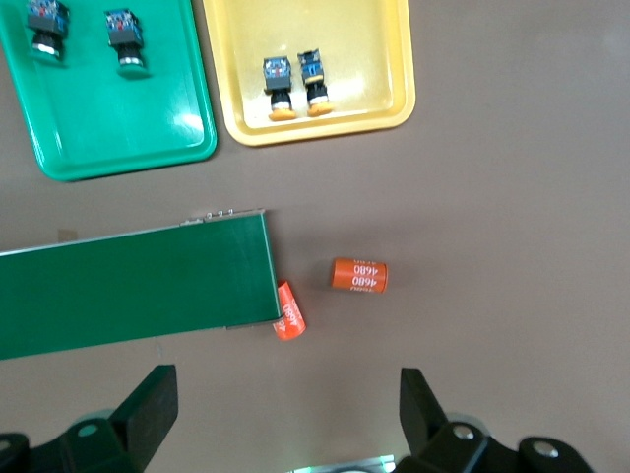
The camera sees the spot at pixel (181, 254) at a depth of 20.2 inches.
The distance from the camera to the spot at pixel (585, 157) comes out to 22.7 inches.
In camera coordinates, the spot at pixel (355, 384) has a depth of 25.2 inches.
